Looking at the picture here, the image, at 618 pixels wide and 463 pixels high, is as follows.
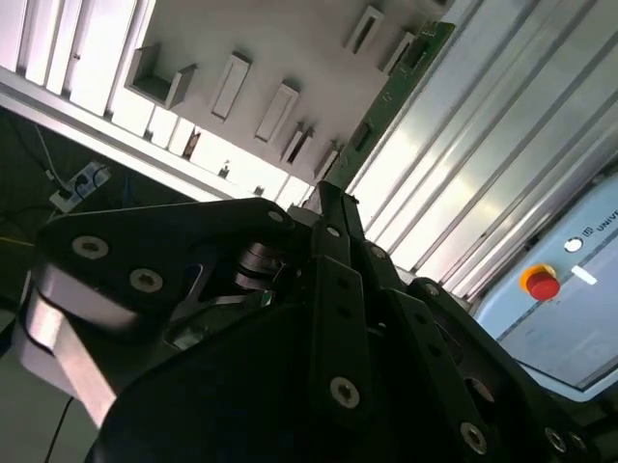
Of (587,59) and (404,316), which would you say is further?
(587,59)

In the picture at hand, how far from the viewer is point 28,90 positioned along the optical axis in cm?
34.8

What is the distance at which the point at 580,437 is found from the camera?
0.09 m

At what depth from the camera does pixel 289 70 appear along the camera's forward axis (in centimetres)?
32.9

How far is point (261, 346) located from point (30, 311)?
0.154 feet

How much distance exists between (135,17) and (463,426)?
1.218 ft

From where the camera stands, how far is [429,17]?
30.7 cm

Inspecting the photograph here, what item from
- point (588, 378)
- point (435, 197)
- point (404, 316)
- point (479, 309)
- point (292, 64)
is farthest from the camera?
point (588, 378)

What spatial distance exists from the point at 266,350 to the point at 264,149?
12.10 inches

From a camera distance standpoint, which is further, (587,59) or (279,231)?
(587,59)

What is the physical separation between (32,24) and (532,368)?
0.65m

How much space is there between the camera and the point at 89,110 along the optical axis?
14.08 inches

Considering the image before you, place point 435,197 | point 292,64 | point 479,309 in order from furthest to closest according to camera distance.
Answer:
point 479,309, point 435,197, point 292,64

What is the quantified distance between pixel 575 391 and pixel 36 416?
1702mm

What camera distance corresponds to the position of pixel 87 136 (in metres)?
0.37

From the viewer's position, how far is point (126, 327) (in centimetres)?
6.9

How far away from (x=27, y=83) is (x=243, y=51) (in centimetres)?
20.3

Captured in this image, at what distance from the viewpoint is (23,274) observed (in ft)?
4.95

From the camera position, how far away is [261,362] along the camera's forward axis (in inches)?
2.84

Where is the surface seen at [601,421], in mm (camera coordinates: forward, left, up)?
(1811, -1403, -921)

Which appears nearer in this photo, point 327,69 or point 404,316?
point 404,316

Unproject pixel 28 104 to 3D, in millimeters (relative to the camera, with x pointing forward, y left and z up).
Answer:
(356, 263, 117)

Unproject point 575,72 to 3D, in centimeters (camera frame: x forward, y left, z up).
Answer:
(33.4, -23.7, 13.8)
